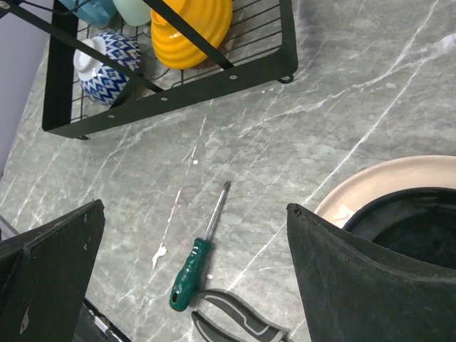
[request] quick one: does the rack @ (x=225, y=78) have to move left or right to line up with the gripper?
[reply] left
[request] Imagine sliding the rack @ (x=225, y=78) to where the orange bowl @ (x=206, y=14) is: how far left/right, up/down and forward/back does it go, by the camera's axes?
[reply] left 2.0 cm, up 8.5 cm and forward 3.2 cm
